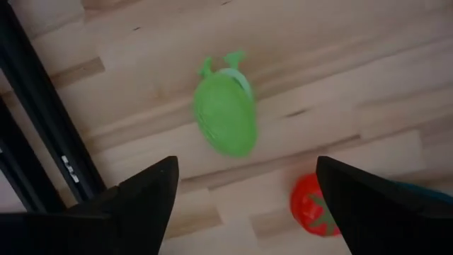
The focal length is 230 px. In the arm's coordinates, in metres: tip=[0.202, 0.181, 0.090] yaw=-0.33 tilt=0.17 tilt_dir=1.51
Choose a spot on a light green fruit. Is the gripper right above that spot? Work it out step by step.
Light green fruit: pixel (225, 117)
Spot straight below the gripper: (245, 138)
Gap right in the picture ≈ -0.016 m
Gap up in the picture ≈ 0.017 m
Picture right, in the arm's axes = (cos(yaw), sin(yaw)) = (cos(-0.33), sin(-0.33)) = (0.946, -0.324)
Picture up, in the arm's axes = (-sin(yaw), cos(yaw)) = (0.324, 0.946)
Move = gap right × picture right + gap up × picture up = -0.016 × (0.946, -0.324) + 0.017 × (0.324, 0.946) = (-0.010, 0.021) m
Goal = tip + move = (0.202, 0.181) + (-0.010, 0.021) = (0.192, 0.202) m
Length of the move = √((-0.010)² + 0.021²) = 0.023 m
Lined up (within 0.02 m)? 0.023 ≥ 0.02, so no
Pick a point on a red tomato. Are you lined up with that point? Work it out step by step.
Red tomato: pixel (315, 206)
Spot straight below the gripper: (245, 138)
Gap right in the picture ≈ 0.057 m
Gap up in the picture ≈ -0.056 m
Picture right, in the arm's axes = (cos(yaw), sin(yaw)) = (cos(-0.33), sin(-0.33)) = (0.946, -0.324)
Picture up, in the arm's axes = (-sin(yaw), cos(yaw)) = (0.324, 0.946)
Move = gap right × picture right + gap up × picture up = 0.057 × (0.946, -0.324) + (-0.056) × (0.324, 0.946) = (0.036, -0.071) m
Goal = tip + move = (0.202, 0.181) + (0.036, -0.071) = (0.238, 0.110) m
Length of the move = √(0.036² + (-0.071)²) = 0.080 m
Lined up (within 0.02 m)? 0.080 ≥ 0.02, so no
